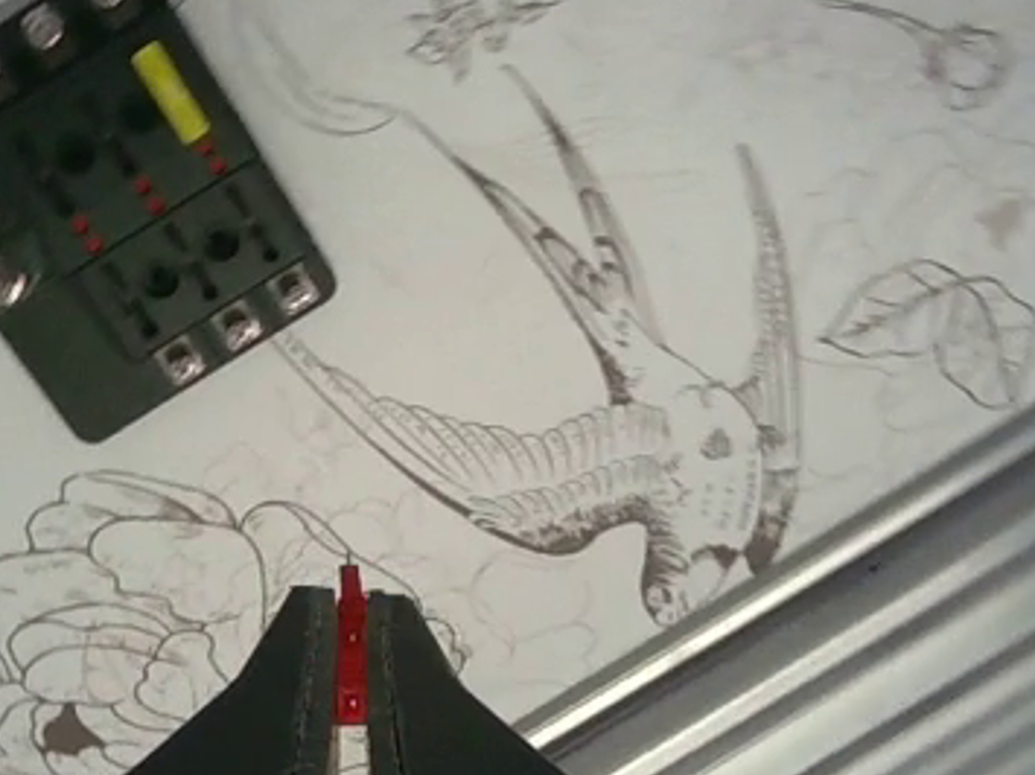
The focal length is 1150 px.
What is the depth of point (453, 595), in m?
0.304
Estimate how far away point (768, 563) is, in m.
0.320
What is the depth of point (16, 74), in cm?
23.1
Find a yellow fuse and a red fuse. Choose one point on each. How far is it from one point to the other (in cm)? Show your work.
Yellow fuse: pixel (155, 71), depth ≈ 21.6 cm
Red fuse: pixel (351, 633), depth ≈ 12.5 cm
Gap across the image ≈ 10.1 cm
Depth gap = 21.6 − 12.5 = 9.1 cm
Straight-line distance = √(gap across the image² + depth gap²) = √(10.1² + 9.1²) = 13.6 cm
